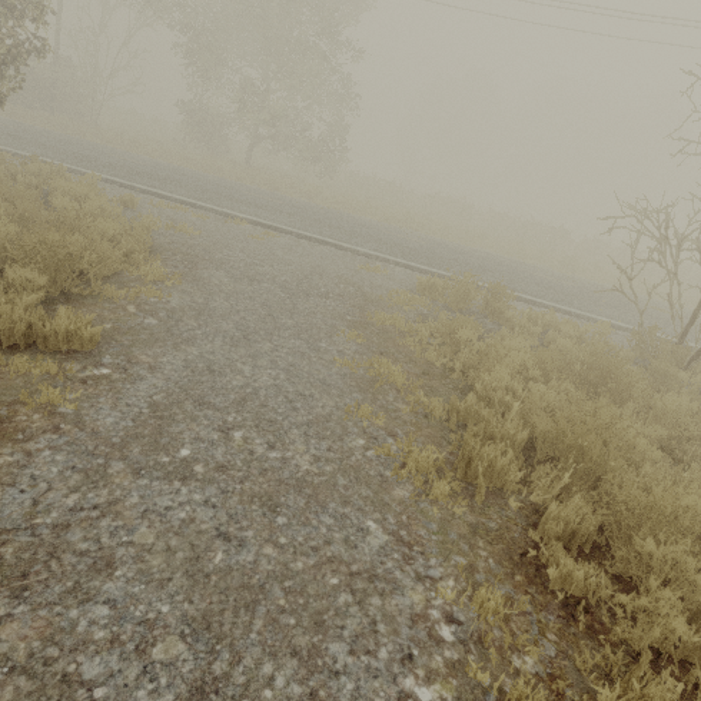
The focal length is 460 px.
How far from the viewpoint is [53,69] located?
24544mm

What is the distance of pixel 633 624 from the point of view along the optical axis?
2.93m

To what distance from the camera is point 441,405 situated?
17.0 feet

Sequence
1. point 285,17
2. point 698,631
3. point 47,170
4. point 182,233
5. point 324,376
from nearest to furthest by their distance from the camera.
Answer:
point 698,631, point 324,376, point 182,233, point 47,170, point 285,17

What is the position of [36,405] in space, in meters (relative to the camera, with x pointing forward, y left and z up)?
(3.86, 2.47, -0.41)

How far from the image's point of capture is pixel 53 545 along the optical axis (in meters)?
2.80

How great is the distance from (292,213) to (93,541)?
12.0m

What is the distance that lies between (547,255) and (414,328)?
54.8 feet

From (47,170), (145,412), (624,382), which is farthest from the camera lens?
(47,170)

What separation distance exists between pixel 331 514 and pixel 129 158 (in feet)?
56.3

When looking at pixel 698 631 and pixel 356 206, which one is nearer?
pixel 698 631

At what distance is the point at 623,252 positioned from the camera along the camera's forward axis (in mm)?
25596

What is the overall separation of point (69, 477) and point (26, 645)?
1144 mm

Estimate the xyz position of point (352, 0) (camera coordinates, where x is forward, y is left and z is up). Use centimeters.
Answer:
(2267, -12, 1843)

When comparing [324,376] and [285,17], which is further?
[285,17]

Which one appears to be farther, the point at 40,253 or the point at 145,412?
the point at 40,253

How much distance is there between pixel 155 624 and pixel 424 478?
84.7 inches

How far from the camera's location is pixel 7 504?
299cm

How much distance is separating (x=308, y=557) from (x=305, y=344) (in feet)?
11.2

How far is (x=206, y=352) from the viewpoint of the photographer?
17.4 feet

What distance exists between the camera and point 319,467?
12.9 ft
